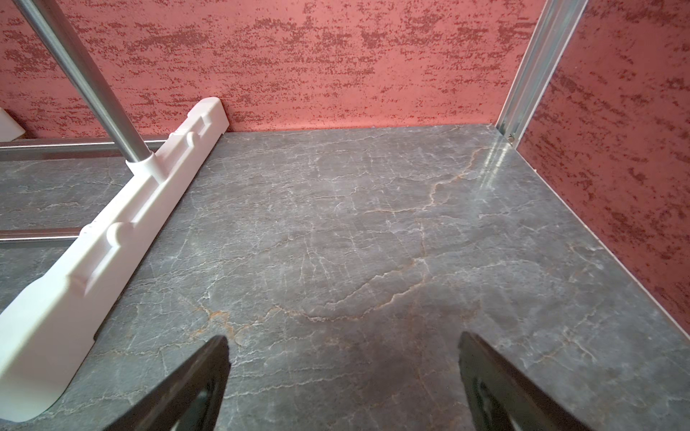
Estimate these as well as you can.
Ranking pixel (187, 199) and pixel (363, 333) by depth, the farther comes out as pixel (187, 199).
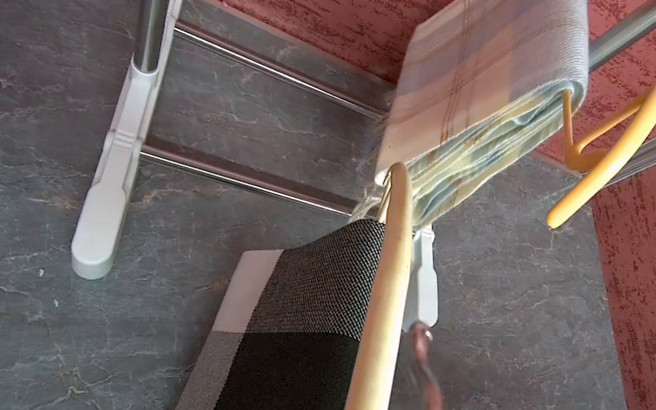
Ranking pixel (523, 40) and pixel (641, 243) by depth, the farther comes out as pixel (641, 243).
